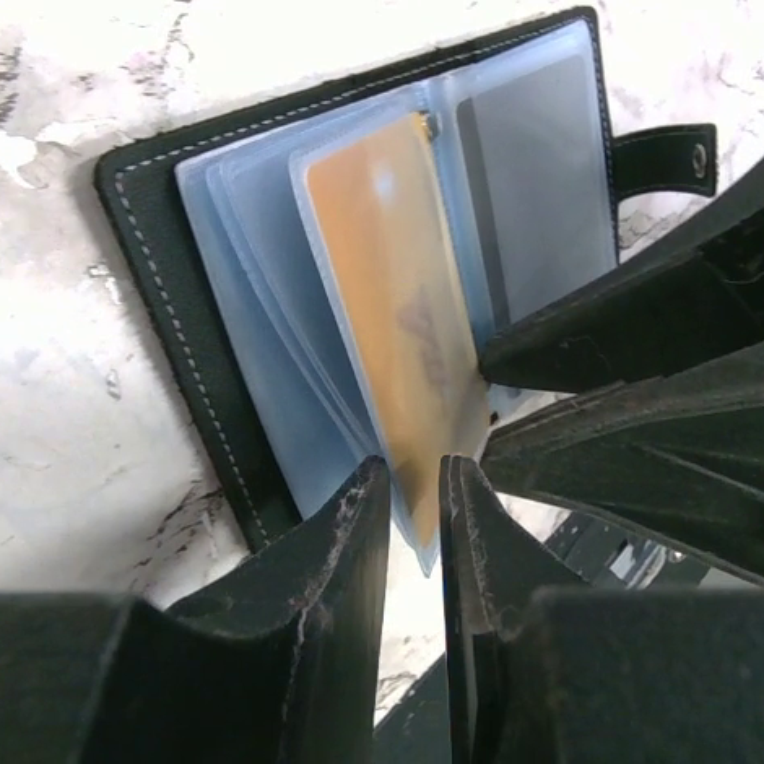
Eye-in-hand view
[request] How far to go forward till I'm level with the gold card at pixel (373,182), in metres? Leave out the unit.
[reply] 0.04
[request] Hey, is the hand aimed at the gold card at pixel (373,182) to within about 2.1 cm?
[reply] No.
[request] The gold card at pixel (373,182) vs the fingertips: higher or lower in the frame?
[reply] Higher.
